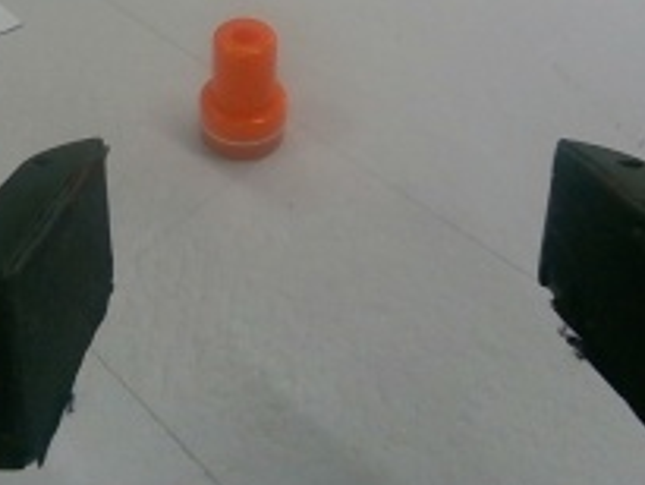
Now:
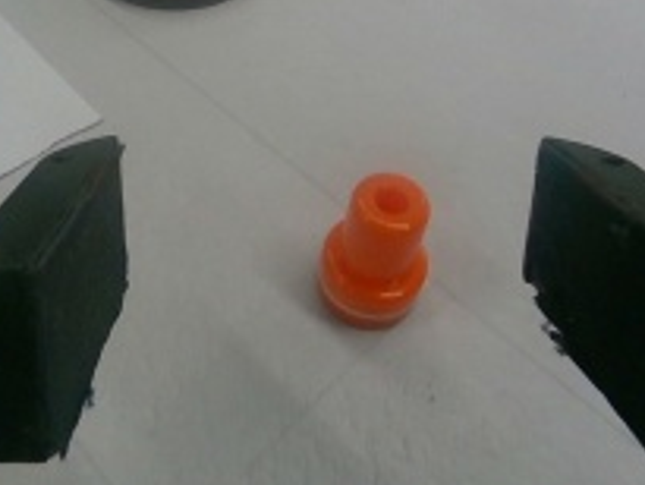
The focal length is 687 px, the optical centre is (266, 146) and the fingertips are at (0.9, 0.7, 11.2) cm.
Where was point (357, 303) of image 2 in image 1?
[228, 133]
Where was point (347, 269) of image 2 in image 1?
[219, 106]
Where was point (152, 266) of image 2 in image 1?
[61, 123]
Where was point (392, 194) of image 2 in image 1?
[246, 31]
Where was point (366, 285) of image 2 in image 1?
[234, 116]
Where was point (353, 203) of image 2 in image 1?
[216, 45]
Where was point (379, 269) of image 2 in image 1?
[243, 101]
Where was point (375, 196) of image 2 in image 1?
[232, 34]
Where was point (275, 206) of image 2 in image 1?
[168, 80]
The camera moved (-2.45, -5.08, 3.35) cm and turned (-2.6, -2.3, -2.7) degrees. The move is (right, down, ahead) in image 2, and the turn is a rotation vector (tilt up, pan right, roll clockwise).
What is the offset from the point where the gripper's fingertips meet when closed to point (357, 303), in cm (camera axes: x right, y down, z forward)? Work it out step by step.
Match in image 1: (228, 133)
Lens distortion: small
Corrected for the turn = (228, 133) rotated by (2.6, 2.3, 2.7) degrees = (257, 101)
Shift in y = 101 − 303 = -202 px
Pixels from centre = 101 − 146 = -45 px
Depth = (focal length × move down − pixels from centre × move ahead) ÷ shift = (687 × (-5.08) − (-45) × 3.35) ÷ (-202) = (-3489.96 − (-150.75)) ÷ (-202) = -3339.21 ÷ (-202) = 16.5 cm
Right of the camera = (x − centre x) × depth ÷ focal length = (357 − 266) × 16.5 ÷ 687 = 2.2 cm
Down from the camera = (y − centre y) × depth ÷ focal length = (303 − 146) × 16.5 ÷ 687 = 3.8 cm
From the fingertips = (right, down, depth) − fingertips = (2.2, 3.8, 16.5) − (0.9, 0.7, 11.2) = (1.3, 3.1, 5.3) cm
Between the fingers? no
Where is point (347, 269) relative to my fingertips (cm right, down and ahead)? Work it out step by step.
Match in image 1: (219, 106)
Lens distortion: small
Corrected for the turn = (219, 106) rotated by (2.6, 2.3, 2.7) degrees = (249, 73)
Shift in y = 73 − 269 = -196 px
Pixels from centre = 73 − 146 = -73 px
Depth = (focal length × move down − pixels from centre × move ahead) ÷ shift = (687 × (-5.08) − (-73) × 3.35) ÷ (-196) = (-3489.96 − (-244.55)) ÷ (-196) = -3245.41 ÷ (-196) = 16.6 cm
Right of the camera = (x − centre x) × depth ÷ focal length = (347 − 266) × 16.6 ÷ 687 = 2.0 cm
Down from the camera = (y − centre y) × depth ÷ focal length = (269 − 146) × 16.6 ÷ 687 = 3.0 cm
From the fingertips = (right, down, depth) − fingertips = (2.0, 3.0, 16.6) − (0.9, 0.7, 11.2) = (1.1, 2.3, 5.4) cm
Between the fingers? no
